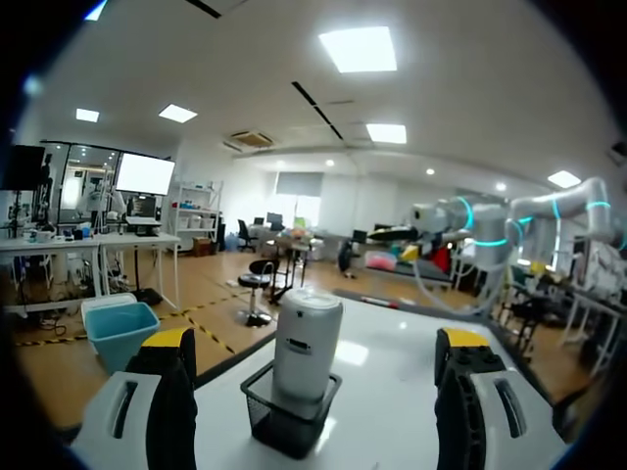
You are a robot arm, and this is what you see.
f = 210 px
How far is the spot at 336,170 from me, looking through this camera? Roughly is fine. 499 cm.
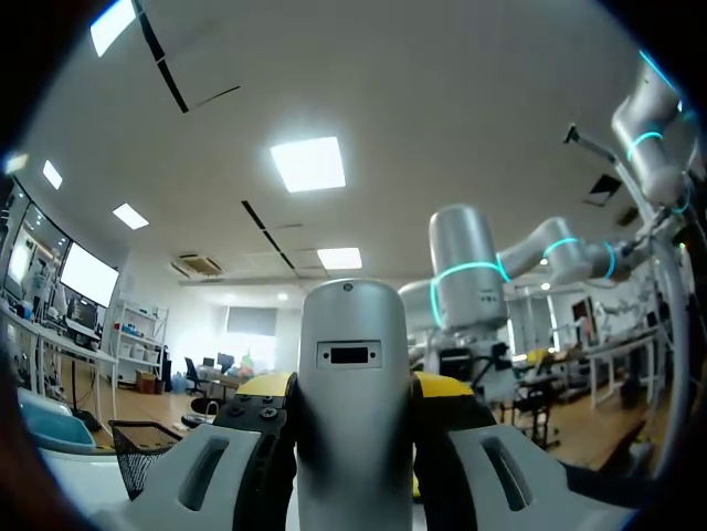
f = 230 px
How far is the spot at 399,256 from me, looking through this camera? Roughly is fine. 352 cm.
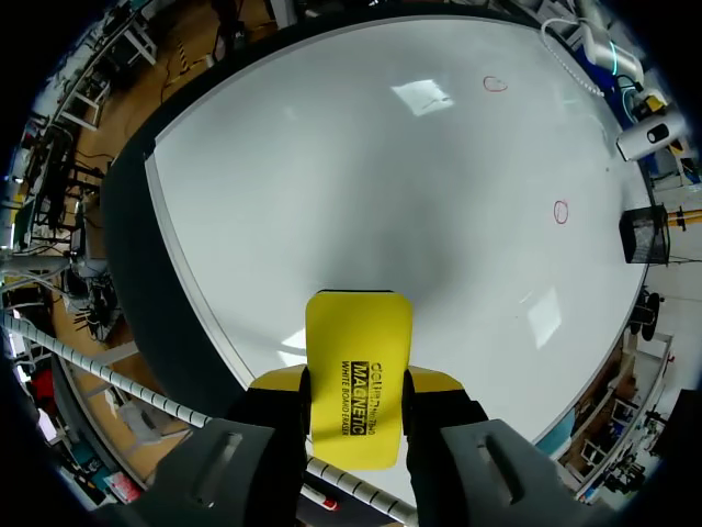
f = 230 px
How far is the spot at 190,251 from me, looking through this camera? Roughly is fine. 16 cm.
